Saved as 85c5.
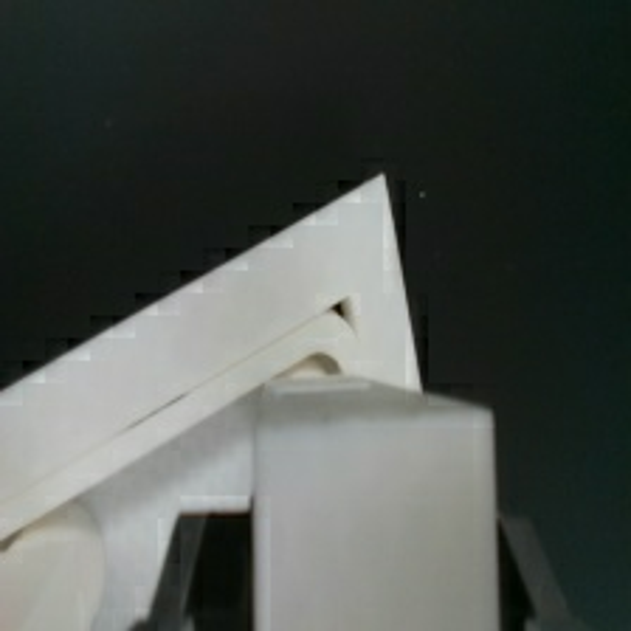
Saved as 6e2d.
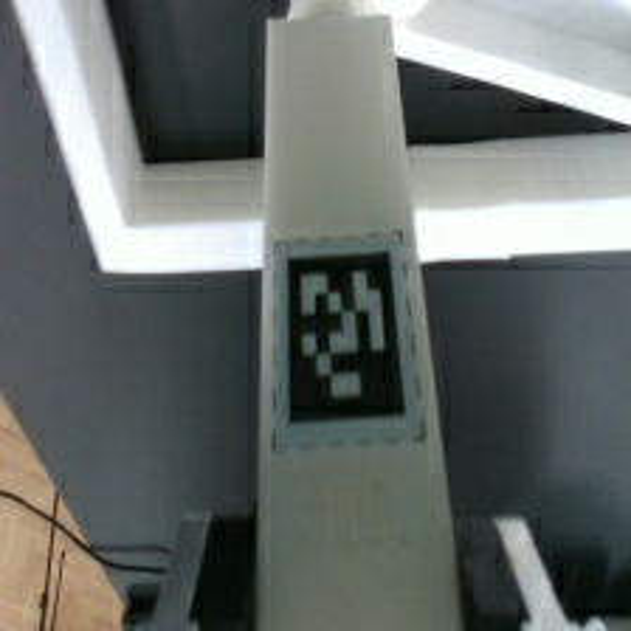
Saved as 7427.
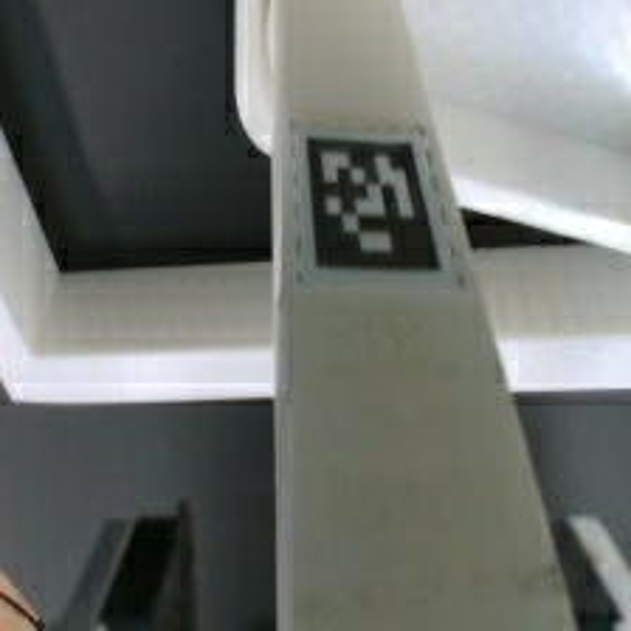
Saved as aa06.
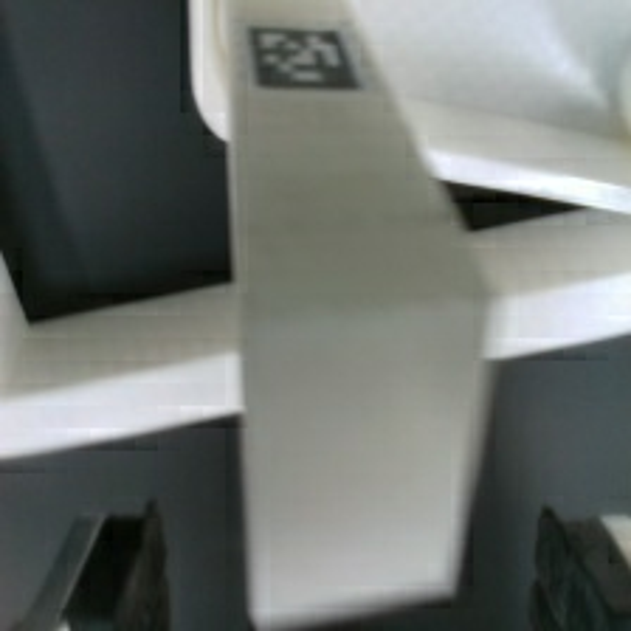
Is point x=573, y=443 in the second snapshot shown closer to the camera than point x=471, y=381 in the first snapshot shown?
No
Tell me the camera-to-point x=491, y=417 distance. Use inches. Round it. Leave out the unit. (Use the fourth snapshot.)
10
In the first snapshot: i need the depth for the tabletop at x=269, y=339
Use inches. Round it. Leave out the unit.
6
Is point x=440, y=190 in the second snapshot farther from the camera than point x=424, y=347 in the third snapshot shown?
Yes
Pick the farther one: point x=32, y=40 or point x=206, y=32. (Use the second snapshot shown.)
point x=206, y=32
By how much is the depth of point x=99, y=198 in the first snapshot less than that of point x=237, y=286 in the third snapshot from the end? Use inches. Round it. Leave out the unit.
5
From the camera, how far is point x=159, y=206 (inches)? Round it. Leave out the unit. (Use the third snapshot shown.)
8
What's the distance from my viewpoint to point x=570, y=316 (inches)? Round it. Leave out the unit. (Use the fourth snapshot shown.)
8
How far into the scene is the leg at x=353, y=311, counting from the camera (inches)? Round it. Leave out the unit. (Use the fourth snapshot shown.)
2
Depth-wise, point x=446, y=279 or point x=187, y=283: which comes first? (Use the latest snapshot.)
point x=446, y=279
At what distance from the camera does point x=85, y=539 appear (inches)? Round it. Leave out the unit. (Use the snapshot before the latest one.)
13
